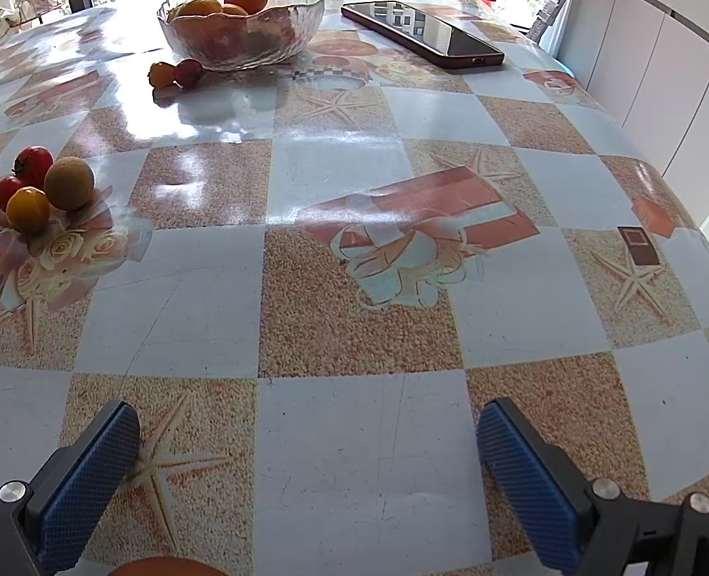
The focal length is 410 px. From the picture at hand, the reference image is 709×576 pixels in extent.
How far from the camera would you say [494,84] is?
0.26 m

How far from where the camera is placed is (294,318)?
0.437 ft

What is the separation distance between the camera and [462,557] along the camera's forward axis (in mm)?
92

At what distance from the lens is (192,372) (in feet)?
0.39

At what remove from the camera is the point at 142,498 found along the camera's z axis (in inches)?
3.64

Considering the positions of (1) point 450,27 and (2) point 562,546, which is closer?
(2) point 562,546

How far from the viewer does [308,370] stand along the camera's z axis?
0.403ft

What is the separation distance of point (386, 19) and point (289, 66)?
13.2 centimetres

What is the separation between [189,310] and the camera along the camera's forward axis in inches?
5.15

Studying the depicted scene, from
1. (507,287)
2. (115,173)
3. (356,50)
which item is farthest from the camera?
(356,50)

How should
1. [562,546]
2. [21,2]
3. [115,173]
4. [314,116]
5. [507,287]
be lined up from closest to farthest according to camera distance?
[562,546] < [507,287] < [115,173] < [314,116] < [21,2]

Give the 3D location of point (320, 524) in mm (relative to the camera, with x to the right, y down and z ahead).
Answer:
(-8, 64, 96)

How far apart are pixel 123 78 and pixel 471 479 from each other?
1.088ft

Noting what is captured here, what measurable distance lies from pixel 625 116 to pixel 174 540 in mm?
1763

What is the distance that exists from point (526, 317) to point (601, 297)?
1.71 inches

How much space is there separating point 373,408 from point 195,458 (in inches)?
2.13

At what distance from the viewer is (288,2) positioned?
0.886 feet

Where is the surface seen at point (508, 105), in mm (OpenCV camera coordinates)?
(107, -122, 241)

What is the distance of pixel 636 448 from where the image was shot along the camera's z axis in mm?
112

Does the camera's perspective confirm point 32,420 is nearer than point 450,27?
Yes

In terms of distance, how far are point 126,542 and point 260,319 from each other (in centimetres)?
8.4

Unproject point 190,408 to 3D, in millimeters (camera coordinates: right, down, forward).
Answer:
(-49, 37, 111)

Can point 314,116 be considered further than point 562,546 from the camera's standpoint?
Yes
